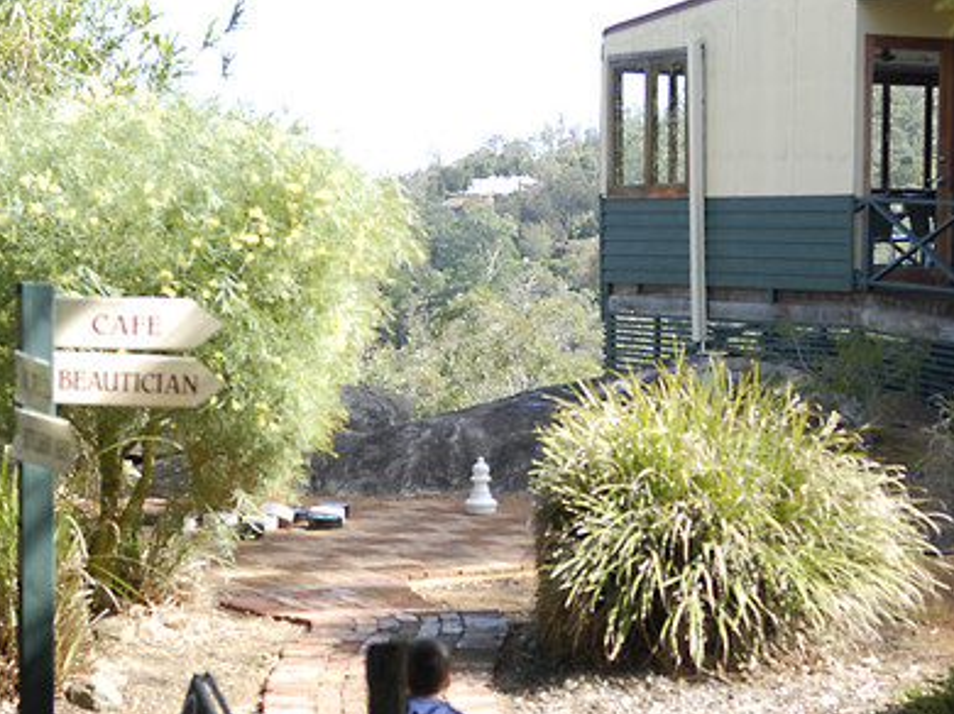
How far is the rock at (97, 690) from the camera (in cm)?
758.2
